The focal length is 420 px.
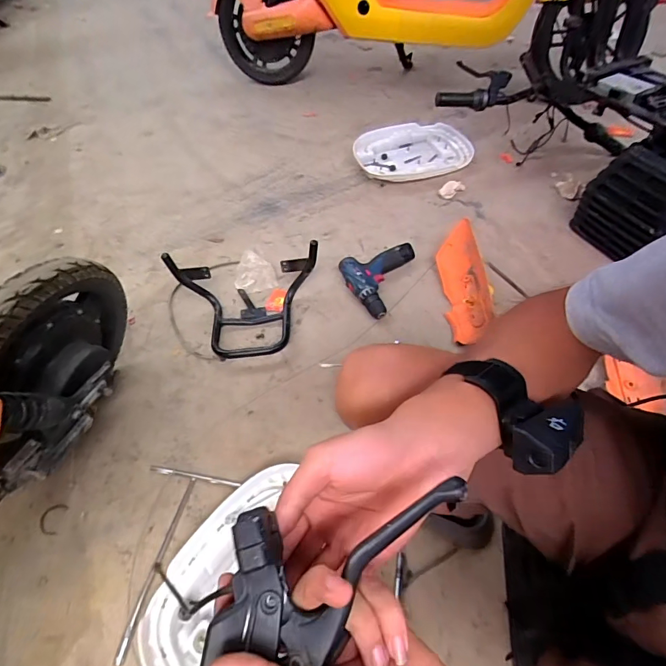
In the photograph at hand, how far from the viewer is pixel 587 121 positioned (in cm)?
124.9

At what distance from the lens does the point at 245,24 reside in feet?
5.110

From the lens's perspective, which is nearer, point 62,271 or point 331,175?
point 62,271

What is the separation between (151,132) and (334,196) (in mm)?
840

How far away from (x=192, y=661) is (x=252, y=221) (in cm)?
99.0

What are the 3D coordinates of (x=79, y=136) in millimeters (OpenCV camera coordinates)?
(-907, -705, 1504)

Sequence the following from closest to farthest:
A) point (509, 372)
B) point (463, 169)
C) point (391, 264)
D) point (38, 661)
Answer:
point (509, 372) → point (38, 661) → point (391, 264) → point (463, 169)

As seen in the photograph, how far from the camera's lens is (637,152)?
940 mm

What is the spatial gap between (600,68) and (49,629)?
1.556 m

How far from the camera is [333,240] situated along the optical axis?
1.141 m

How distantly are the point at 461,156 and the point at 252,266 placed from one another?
781 mm

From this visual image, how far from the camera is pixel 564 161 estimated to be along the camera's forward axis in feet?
4.420

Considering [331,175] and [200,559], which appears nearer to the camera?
[200,559]

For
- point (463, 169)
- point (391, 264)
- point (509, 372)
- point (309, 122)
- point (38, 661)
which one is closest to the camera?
point (509, 372)

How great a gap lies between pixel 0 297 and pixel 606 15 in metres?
1.403

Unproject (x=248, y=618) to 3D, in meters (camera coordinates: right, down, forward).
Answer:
(-0.045, 0.152, 0.224)

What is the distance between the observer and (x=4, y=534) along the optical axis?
0.733 meters

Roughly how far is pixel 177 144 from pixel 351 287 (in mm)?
949

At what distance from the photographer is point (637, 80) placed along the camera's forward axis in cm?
95.4

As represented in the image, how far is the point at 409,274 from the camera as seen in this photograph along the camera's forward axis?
1.061m

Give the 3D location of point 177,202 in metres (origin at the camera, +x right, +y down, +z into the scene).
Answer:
(-0.470, -0.393, 1.269)

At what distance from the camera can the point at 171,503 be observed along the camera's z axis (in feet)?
2.443

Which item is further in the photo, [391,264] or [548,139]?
[548,139]
